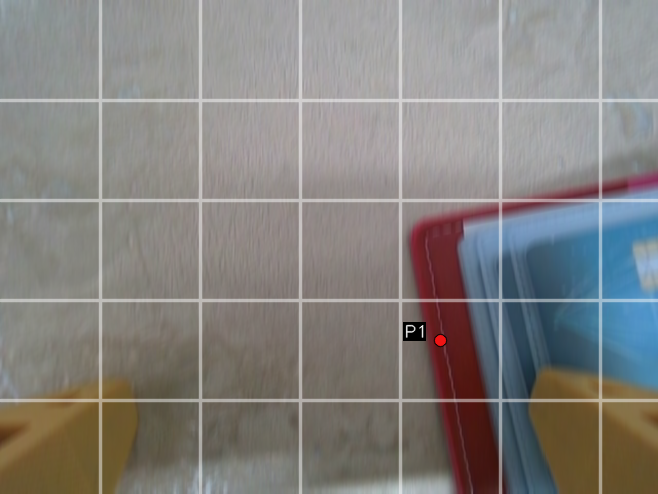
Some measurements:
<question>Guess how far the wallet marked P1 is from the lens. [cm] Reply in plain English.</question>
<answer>Maybe 10.0 centimeters.</answer>
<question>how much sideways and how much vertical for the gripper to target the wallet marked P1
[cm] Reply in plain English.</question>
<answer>Adjust 2.8 centimeters right and 0.6 centimeters up.</answer>
